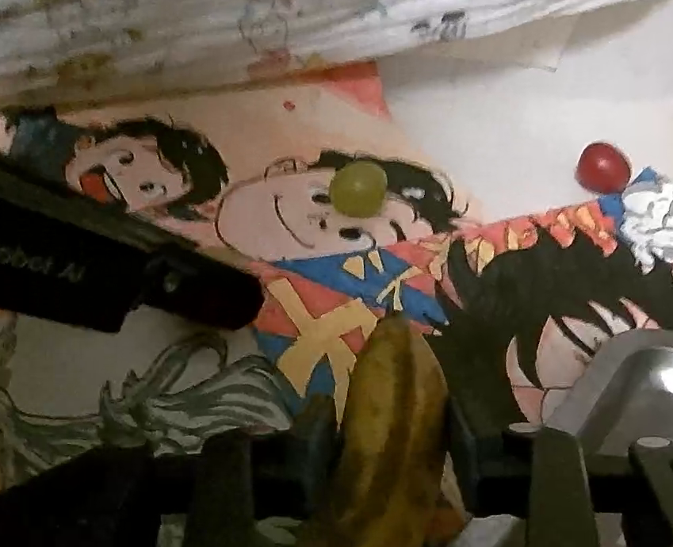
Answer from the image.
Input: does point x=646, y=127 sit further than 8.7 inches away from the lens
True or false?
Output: True.
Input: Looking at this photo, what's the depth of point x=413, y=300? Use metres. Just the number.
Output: 0.233
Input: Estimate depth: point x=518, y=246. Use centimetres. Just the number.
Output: 27.1
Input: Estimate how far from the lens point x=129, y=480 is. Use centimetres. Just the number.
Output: 7.5
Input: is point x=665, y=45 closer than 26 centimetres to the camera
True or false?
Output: False.
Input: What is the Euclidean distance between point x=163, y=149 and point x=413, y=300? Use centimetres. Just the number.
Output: 14.9
